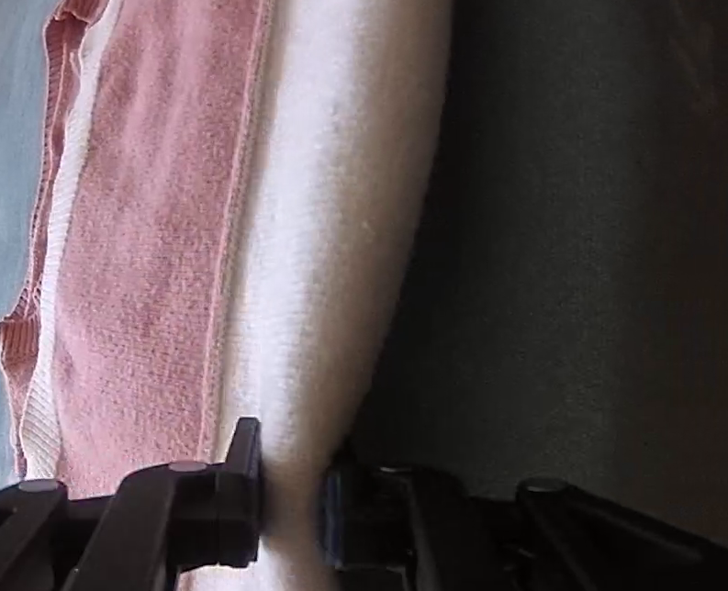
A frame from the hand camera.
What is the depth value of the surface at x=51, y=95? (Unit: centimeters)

34.8 centimeters

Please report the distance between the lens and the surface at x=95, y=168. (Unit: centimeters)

28.2 centimeters

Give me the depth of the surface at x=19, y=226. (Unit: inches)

14.9 inches

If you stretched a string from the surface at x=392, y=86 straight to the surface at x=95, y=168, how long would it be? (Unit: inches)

7.7 inches

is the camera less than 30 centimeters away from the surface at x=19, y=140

No

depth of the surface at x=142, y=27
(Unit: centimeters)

27.3 centimeters

